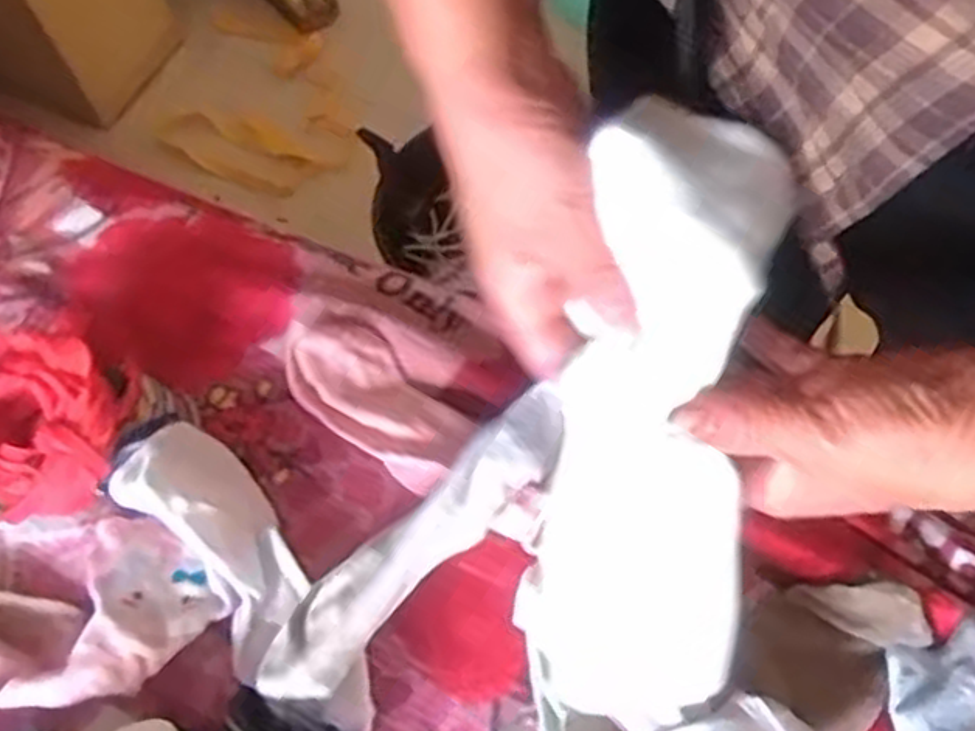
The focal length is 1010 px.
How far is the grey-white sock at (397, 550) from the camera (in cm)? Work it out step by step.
Endpoints: (560, 398), (264, 696)
Real size ≈ 21.1 cm
Size in pixels = √((560 - 264)² + (696 - 398)²) = 420 px
Depth = focal length × real size / size in pixels = 1010 × 21.1 / 420 = 50.7 cm
